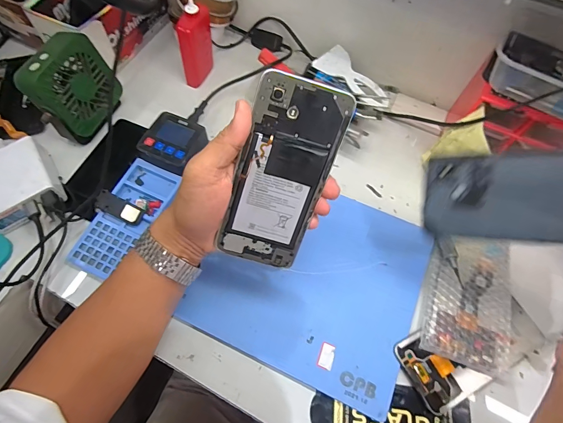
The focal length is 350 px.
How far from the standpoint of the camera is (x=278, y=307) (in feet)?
1.273

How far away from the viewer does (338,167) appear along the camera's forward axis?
47.8 centimetres

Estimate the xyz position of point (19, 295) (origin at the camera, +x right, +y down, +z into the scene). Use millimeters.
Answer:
(-307, 98, 389)

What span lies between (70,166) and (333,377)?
1.344 feet

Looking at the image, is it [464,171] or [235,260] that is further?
[235,260]

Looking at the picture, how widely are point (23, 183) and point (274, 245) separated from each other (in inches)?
12.11

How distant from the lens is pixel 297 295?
39.2 centimetres

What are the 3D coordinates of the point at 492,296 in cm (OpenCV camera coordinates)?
(23.3, 9.5, 40.2)

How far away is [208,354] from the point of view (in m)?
0.364

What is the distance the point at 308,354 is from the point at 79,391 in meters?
0.218

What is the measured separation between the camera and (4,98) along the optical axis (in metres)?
0.468

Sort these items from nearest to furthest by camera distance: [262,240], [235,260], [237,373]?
[262,240], [237,373], [235,260]

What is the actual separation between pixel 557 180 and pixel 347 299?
0.215 meters

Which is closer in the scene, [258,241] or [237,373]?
[258,241]

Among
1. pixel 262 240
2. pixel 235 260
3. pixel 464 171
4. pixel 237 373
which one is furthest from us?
pixel 235 260

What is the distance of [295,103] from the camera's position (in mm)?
272

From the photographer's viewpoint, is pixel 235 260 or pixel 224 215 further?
pixel 235 260

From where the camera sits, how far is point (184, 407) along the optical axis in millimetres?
507

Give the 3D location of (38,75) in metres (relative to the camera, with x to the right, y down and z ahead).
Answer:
(-0.270, -0.150, 0.370)

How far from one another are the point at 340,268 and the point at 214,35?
40.0 cm

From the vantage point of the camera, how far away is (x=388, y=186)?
0.472m

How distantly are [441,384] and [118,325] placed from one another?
323 millimetres

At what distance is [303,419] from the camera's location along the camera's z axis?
13.63 inches
